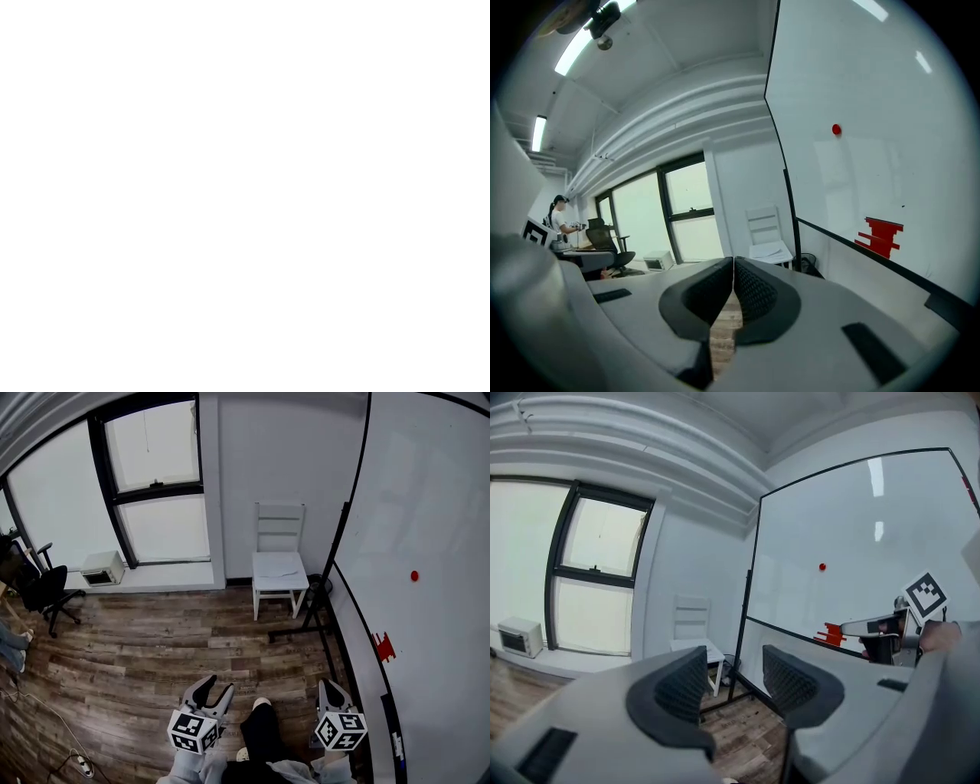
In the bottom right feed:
Camera-to-magnet at pixel [822, 567] range? Measure in cm. -> From the viewpoint of this photo, the magnet at pixel [822, 567] is 56.6 cm away.
Is the point at [795, 572] or the point at [674, 502] the nearer one? -> Between the point at [795, 572] and the point at [674, 502], the lens is nearest to the point at [795, 572].
What distance is there between the point at [743, 589] and the point at [763, 455]? Measure in cm. -> Taking depth into account, the point at [743, 589] and the point at [763, 455] are 201.5 cm apart.
Please tell me the depth of the point at [743, 589] as seen from the camera. Measure in cm. -> As far as I can tell, the point at [743, 589] is 150.5 cm from the camera.
